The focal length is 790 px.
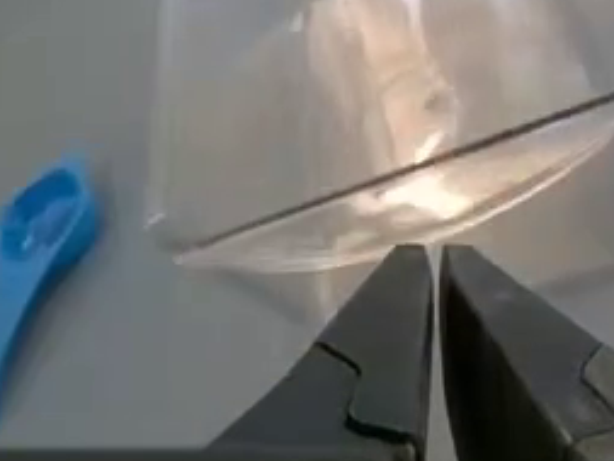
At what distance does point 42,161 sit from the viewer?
0.468 metres

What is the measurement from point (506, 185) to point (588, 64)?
0.490ft

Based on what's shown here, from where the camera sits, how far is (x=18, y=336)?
0.381 m

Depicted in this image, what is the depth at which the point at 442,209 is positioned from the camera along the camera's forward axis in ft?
0.715

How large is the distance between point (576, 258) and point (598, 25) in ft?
0.384

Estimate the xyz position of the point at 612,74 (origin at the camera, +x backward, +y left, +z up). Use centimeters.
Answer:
(-32.2, -12.9, 6.6)

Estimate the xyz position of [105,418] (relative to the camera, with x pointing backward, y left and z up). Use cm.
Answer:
(-35.1, 8.4, -7.8)

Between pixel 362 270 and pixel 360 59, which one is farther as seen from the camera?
pixel 360 59

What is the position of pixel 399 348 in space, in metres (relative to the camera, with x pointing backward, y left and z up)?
(-0.077, -0.009, -0.011)

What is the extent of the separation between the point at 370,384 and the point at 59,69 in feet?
1.597

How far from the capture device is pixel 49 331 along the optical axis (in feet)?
1.287

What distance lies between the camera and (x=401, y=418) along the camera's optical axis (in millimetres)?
64

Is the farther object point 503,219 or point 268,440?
point 503,219

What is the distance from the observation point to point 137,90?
1.525 ft

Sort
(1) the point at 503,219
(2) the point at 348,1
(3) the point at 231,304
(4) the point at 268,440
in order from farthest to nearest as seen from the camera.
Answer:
1. (2) the point at 348,1
2. (3) the point at 231,304
3. (1) the point at 503,219
4. (4) the point at 268,440

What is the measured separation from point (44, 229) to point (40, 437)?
0.101 metres

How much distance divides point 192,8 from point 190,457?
0.298m

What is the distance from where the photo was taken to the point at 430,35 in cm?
38.3

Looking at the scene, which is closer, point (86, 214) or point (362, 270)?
point (362, 270)

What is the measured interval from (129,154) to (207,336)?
0.133 m

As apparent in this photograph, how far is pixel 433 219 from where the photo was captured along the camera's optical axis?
0.727 ft

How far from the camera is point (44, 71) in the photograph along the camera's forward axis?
1.703 ft

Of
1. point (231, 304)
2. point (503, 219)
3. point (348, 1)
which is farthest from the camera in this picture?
point (348, 1)
